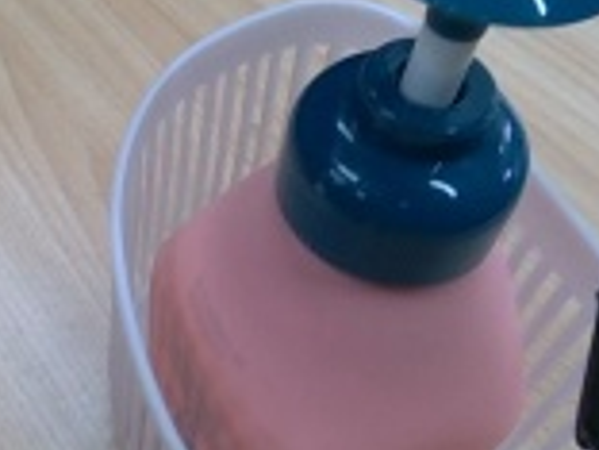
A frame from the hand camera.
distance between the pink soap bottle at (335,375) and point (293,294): 0.016 metres
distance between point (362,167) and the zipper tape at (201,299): not found
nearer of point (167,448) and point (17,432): point (167,448)
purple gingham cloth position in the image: not in the image
